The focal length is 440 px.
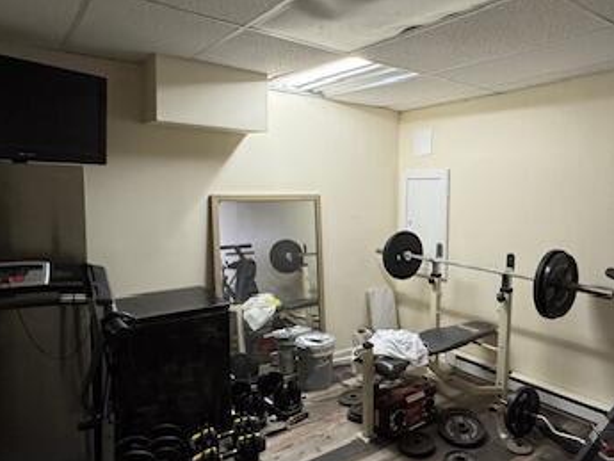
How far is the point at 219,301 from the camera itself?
114 inches

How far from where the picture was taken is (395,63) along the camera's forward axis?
8.43ft

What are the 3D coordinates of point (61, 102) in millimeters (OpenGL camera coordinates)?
(-1072, 588, -2261)

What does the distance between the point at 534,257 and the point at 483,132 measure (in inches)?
42.0

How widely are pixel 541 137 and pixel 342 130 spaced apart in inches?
64.7

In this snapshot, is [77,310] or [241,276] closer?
[77,310]

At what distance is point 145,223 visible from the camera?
310 cm

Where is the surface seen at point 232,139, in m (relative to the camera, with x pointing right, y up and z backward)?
(-0.49, 0.66, -3.32)

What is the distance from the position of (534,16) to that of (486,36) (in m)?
0.30

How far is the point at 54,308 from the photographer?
7.87 feet

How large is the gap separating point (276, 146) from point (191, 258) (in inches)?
41.0

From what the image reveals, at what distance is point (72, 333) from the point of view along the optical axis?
2.43 metres

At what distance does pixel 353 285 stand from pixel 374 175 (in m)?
1.02

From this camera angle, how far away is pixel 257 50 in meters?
2.55

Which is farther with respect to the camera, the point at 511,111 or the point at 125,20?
the point at 511,111

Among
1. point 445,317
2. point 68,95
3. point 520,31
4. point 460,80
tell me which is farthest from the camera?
point 445,317

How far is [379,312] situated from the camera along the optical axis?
4007 mm

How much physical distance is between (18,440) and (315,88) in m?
2.72

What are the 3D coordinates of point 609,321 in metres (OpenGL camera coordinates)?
(1.96, -0.59, -2.52)

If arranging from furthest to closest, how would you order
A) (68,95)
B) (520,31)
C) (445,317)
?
(445,317)
(68,95)
(520,31)

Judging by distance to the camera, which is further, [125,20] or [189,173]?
[189,173]

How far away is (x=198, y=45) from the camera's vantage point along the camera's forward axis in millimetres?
2520

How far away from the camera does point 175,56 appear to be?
2752 mm
